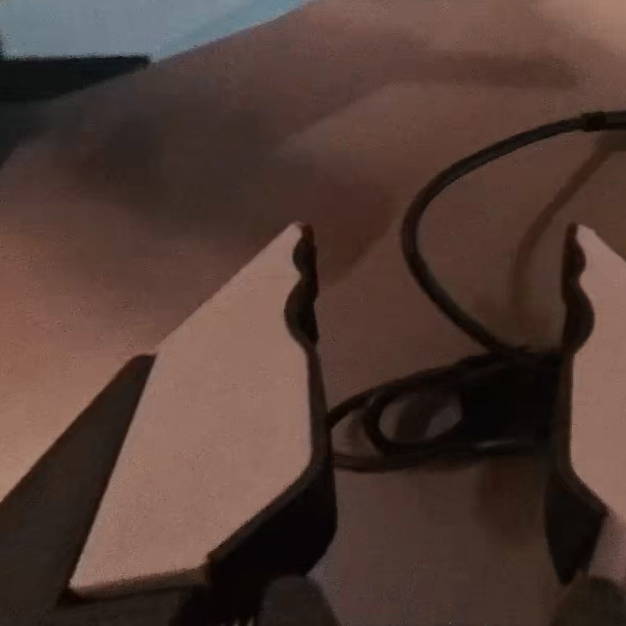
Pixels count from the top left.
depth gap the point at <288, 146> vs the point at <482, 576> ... 66 mm
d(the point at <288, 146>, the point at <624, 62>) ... 148 mm
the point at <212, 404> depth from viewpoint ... 88 mm
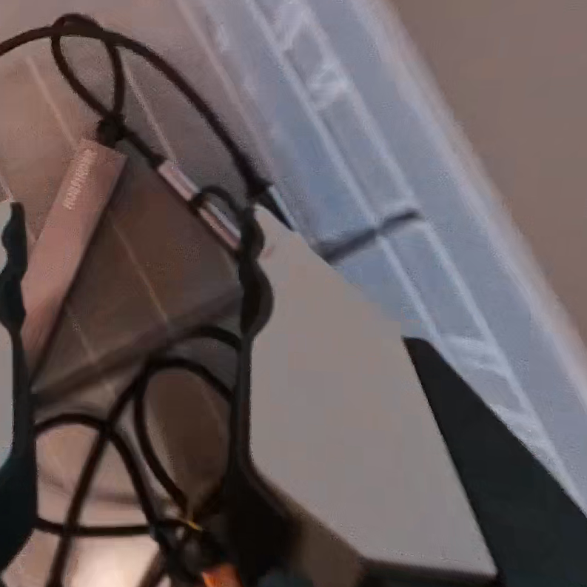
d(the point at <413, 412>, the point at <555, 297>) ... 209 mm
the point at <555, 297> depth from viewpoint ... 278 mm
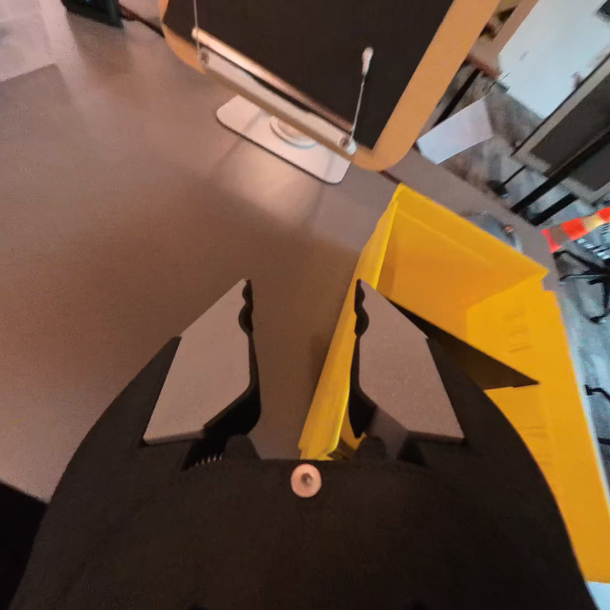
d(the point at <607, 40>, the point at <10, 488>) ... 7501 mm
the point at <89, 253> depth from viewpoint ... 245 mm
